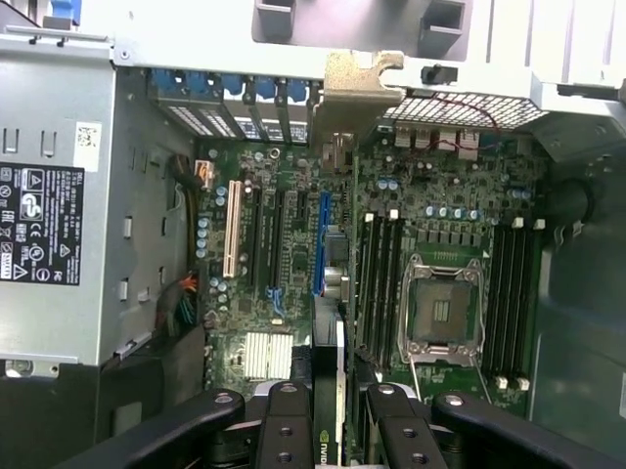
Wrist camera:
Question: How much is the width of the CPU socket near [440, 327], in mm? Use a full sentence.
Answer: The true width of the CPU socket near [440, 327] is 77 millimetres.

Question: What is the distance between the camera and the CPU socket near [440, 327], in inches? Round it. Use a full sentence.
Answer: The range from the camera to the CPU socket near [440, 327] is 14 inches.

